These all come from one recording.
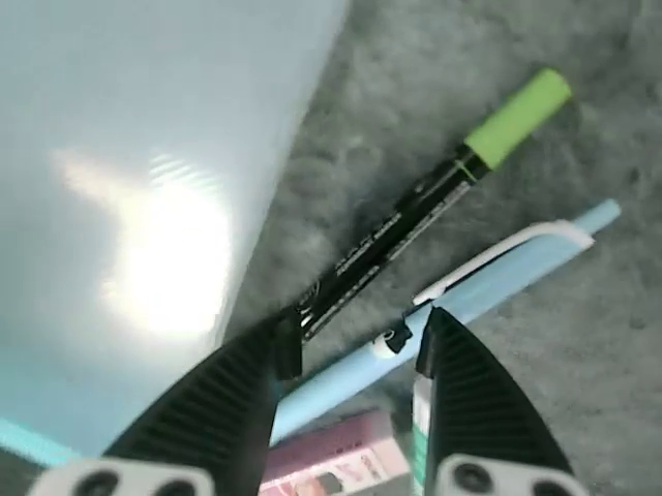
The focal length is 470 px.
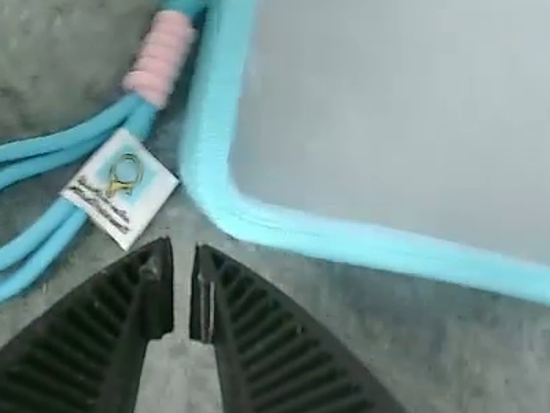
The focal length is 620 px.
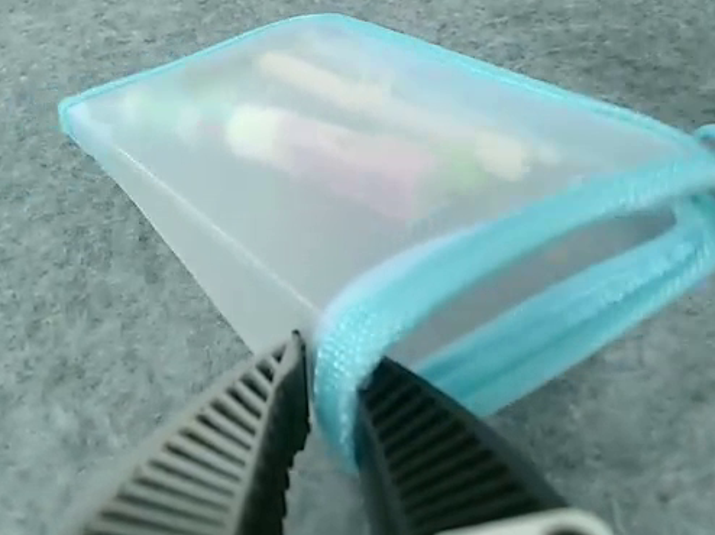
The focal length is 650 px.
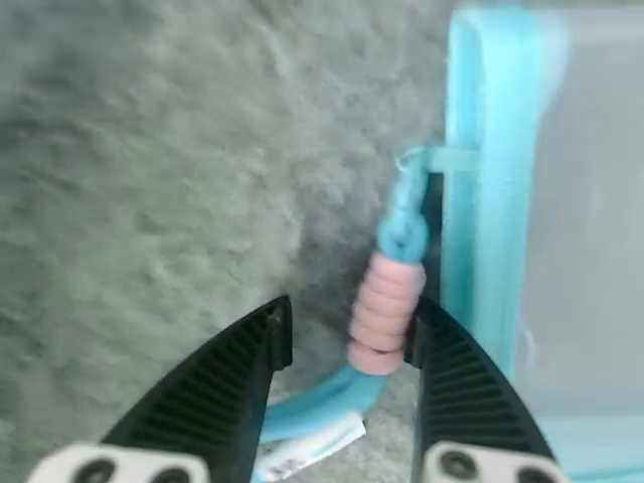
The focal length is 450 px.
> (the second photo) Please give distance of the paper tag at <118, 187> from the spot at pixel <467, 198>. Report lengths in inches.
5.0
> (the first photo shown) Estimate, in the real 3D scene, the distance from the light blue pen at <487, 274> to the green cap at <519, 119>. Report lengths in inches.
1.8
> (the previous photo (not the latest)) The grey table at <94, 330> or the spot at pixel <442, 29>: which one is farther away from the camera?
spot at pixel <442, 29>
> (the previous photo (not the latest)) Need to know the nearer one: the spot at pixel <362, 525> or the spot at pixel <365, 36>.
spot at pixel <362, 525>
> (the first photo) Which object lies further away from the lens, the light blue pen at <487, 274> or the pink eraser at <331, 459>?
pink eraser
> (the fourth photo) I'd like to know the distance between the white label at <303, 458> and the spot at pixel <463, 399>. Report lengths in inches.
2.5
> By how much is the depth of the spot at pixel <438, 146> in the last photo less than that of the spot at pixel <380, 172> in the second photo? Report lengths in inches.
4.5
